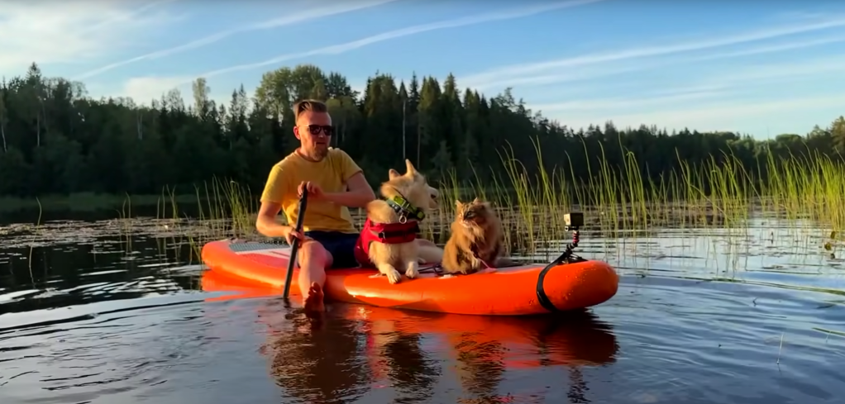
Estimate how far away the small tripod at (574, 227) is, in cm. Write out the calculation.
Edge pixels: (575, 211), (565, 261)
Real span ≈ 33.4 cm
Apparent span = √((575 - 565)² + (261 - 211)²) = 51 px
Focal length ≈ 690 px
Distance from the camera = focal length × real span / apparent span = 690 × 33.4 / 51 = 451.9 cm
